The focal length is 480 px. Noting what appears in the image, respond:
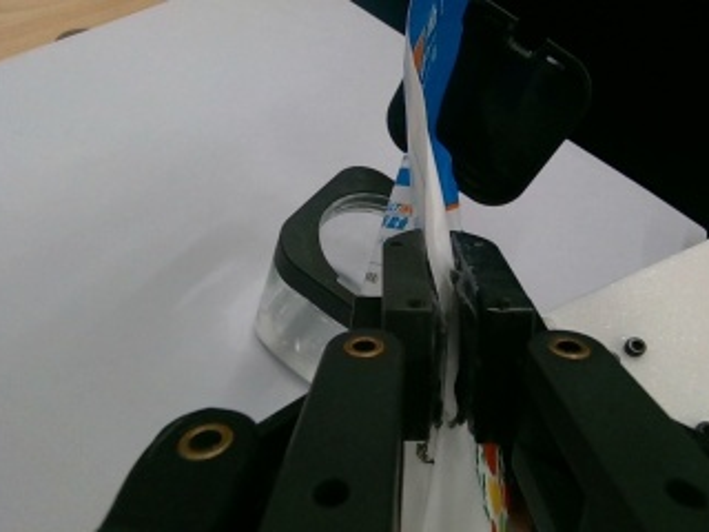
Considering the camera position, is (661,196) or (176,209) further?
(661,196)

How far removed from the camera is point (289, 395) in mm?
240

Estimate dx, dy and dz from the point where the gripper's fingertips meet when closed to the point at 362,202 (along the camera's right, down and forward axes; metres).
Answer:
(-0.014, -0.031, 0.111)

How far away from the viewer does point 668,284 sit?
0.113 meters

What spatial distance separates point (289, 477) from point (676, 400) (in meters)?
0.094

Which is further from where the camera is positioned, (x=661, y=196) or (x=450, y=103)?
(x=661, y=196)

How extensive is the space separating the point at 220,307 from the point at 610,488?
0.230 m

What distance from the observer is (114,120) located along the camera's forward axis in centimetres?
30.7

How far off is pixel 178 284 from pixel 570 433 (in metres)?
0.232

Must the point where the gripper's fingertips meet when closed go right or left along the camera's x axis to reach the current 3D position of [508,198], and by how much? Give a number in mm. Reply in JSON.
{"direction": "right", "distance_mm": 53}

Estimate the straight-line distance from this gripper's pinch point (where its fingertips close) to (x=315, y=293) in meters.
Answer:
0.085

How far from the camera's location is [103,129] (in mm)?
301

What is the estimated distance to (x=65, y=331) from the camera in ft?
0.748

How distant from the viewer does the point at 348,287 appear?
0.187 m

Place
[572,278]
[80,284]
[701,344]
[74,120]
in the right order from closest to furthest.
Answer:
[701,344] → [80,284] → [74,120] → [572,278]

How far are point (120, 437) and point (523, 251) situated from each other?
0.913ft

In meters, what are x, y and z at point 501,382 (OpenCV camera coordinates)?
(0.025, 0.020, 0.080)

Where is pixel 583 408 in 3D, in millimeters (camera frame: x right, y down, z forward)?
(29, 18, 58)

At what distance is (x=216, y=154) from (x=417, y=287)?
261 mm

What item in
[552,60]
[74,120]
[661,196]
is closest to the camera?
[552,60]

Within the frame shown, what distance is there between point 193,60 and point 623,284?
346 mm

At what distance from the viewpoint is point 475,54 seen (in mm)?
199

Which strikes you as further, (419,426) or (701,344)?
(701,344)

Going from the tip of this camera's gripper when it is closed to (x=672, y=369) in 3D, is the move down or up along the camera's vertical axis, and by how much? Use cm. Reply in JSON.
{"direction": "down", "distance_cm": 2.2}

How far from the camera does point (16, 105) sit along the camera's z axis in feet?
0.961

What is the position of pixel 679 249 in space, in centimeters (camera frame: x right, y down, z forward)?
(29.5, -1.5, 41.6)

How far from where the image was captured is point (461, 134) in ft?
0.701
